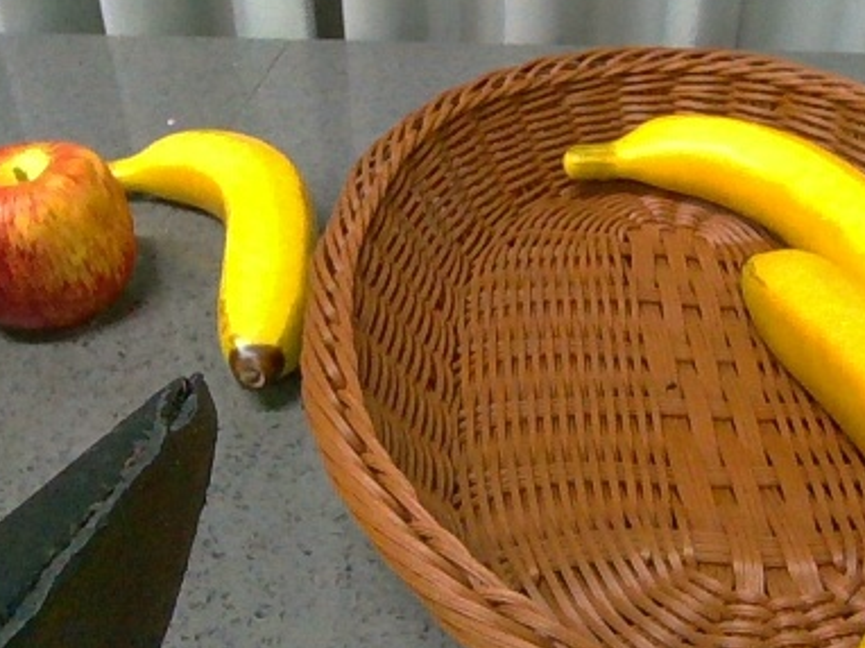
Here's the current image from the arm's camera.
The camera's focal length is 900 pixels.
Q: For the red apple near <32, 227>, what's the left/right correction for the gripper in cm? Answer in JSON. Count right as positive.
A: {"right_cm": -17.2}
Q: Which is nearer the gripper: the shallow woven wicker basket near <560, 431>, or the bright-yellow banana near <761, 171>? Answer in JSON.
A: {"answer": "shallow woven wicker basket"}
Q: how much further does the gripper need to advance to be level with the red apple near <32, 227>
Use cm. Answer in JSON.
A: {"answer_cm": 20.0}
